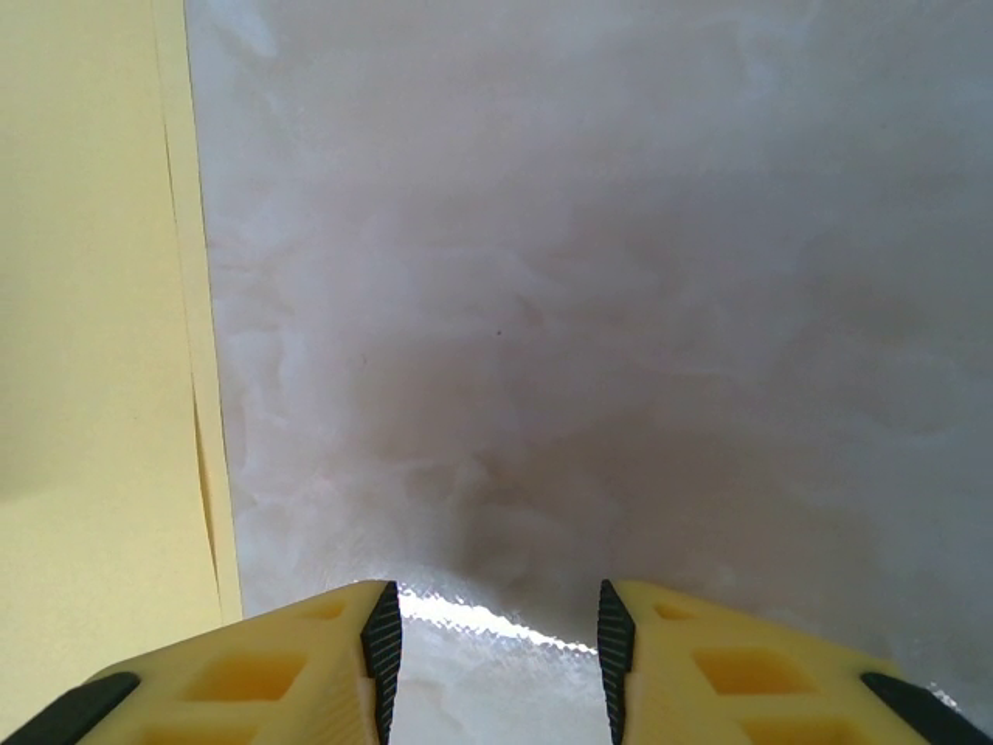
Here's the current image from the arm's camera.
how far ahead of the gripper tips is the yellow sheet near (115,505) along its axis Around 36 millimetres.
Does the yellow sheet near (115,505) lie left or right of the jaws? Left.
